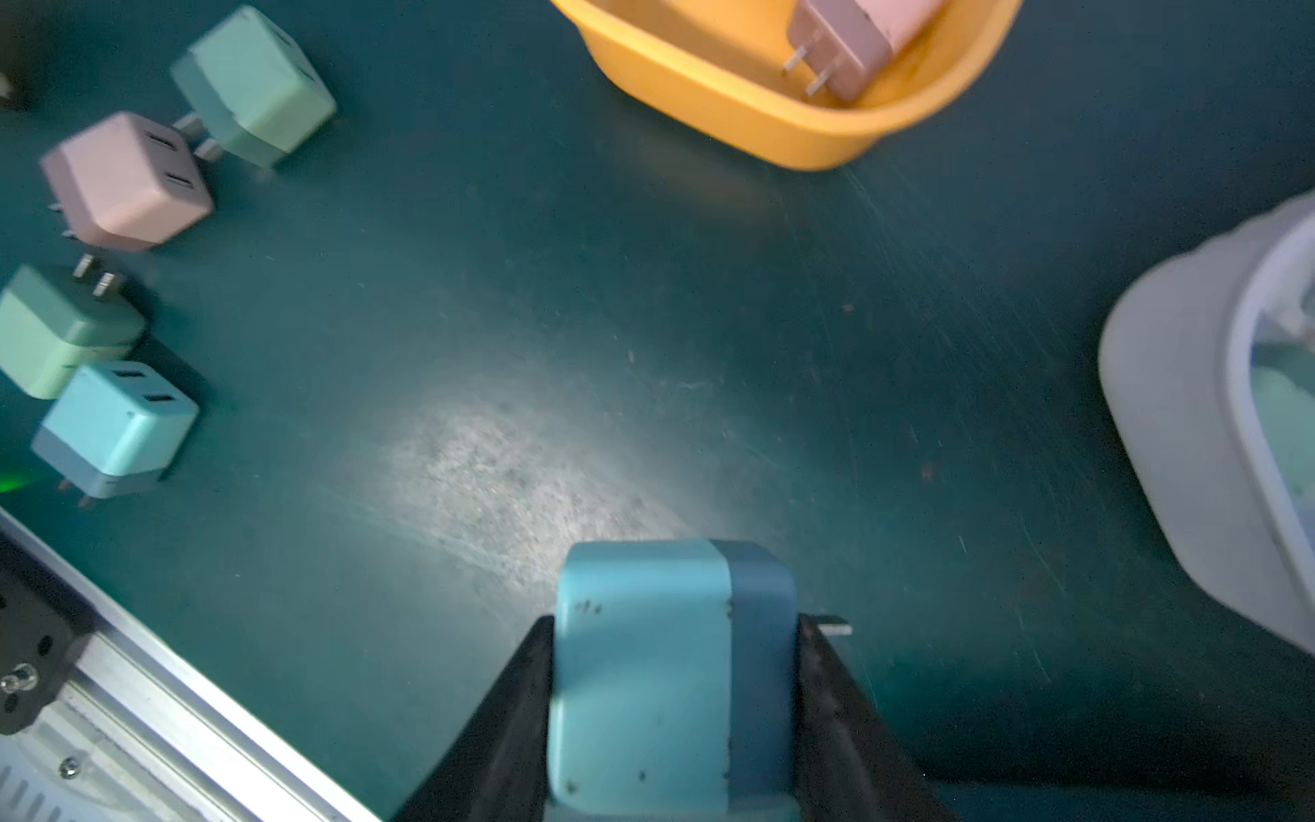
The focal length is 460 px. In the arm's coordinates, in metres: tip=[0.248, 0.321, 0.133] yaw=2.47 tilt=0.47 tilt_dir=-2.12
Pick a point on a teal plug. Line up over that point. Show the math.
Teal plug: at (641, 676)
Spot straight below the gripper: (680, 658)
Offset right in the image ≈ -0.007 m
Offset up in the image ≈ 0.002 m
Image right, in the arm's axes = (cos(yaw), sin(yaw)) = (cos(2.47), sin(2.47)) = (-0.783, 0.622)
Image up, in the arm's axes = (-sin(yaw), cos(yaw)) = (-0.622, -0.783)
Move = offset right * image right + offset up * image up = -0.007 * (-0.783, 0.622) + 0.002 * (-0.622, -0.783) = (0.004, -0.006) m
Target = tip + move = (0.248, 0.321) + (0.004, -0.006) = (0.252, 0.315) m
Length of the move = sqrt(0.004^2 + (-0.006)^2) = 0.007 m
Lined up before the move (within 0.02 m)? 0.007 < 0.02, so yes
